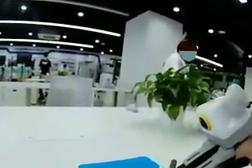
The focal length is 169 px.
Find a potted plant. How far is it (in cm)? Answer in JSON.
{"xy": [177, 89], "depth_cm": 72.7}
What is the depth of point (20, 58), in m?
4.170
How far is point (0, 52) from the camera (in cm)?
387.2
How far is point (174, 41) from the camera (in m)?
3.482
